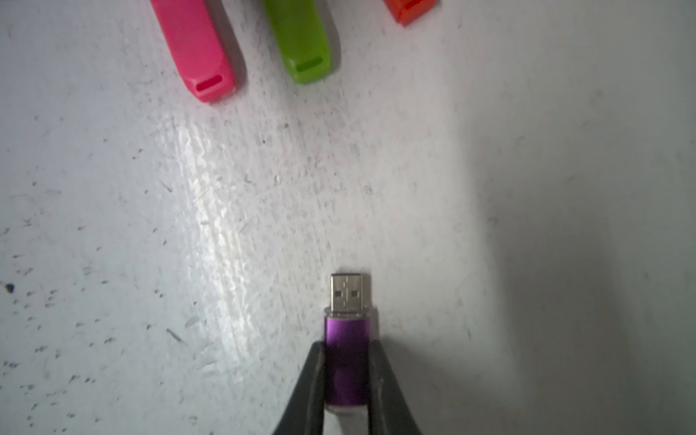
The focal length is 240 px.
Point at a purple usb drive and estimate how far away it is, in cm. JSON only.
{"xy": [346, 313], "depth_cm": 9.3}
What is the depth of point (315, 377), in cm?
7.5
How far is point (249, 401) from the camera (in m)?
0.099
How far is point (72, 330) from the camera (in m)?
0.100
